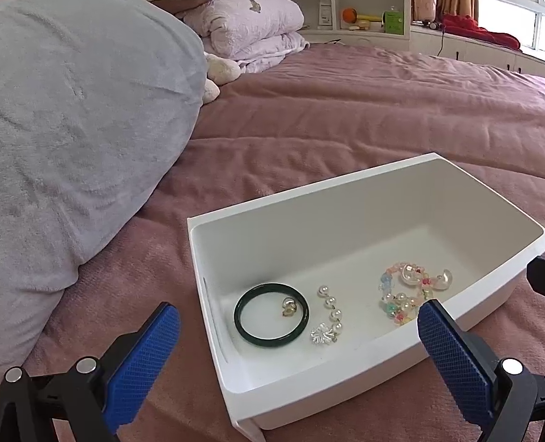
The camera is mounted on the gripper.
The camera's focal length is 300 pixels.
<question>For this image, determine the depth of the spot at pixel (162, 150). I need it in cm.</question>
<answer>39.9 centimetres</answer>
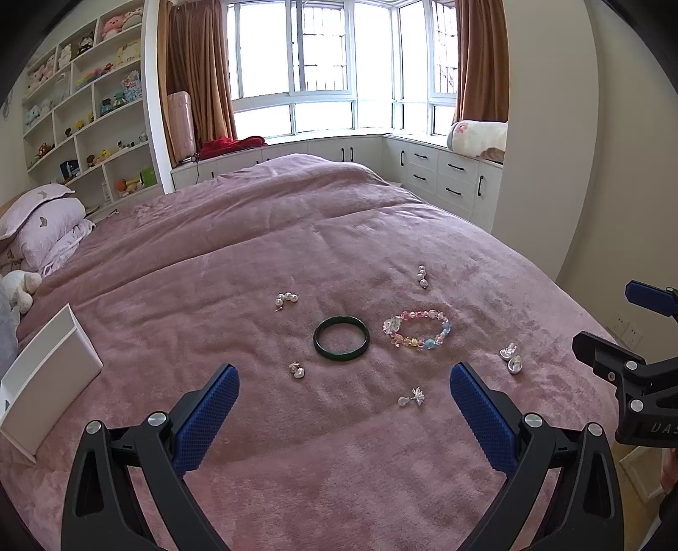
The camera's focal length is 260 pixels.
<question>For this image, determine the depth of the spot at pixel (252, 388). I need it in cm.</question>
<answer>27.4 centimetres</answer>
